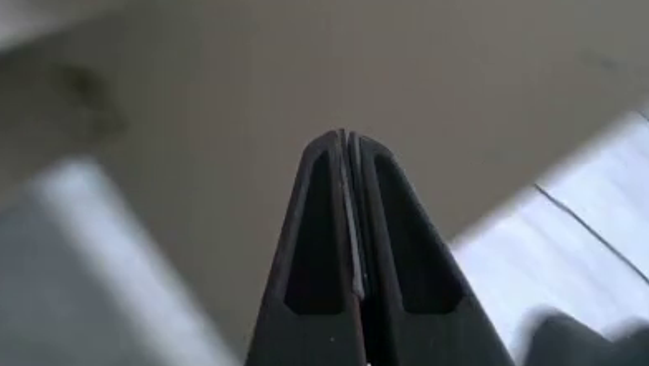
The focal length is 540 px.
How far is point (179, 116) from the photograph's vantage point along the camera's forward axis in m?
0.61

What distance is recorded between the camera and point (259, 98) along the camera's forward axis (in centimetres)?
55.4

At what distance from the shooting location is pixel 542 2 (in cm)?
38.5

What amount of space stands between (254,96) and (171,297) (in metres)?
0.42

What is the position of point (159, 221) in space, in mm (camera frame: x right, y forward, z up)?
(-235, 756, -54)

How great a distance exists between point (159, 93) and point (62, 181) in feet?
1.08

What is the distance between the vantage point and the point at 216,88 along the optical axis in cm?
57.0

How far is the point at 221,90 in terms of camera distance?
56.9 centimetres

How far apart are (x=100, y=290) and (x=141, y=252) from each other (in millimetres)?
92

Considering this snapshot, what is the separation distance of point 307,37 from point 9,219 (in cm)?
54.0

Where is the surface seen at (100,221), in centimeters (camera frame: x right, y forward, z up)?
(-35.1, 82.7, -5.9)

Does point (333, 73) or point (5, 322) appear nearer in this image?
point (333, 73)

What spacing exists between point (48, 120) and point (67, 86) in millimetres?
79

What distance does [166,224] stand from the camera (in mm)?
751

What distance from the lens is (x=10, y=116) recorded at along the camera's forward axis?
0.70 metres

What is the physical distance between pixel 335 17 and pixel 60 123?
1.432ft

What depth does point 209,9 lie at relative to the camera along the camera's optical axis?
0.51 m

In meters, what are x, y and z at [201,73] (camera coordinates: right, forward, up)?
(-0.132, 0.566, 0.117)

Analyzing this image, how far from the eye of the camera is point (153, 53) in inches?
22.44

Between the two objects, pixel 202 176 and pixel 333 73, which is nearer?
pixel 333 73

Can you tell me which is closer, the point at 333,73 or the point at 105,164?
the point at 333,73
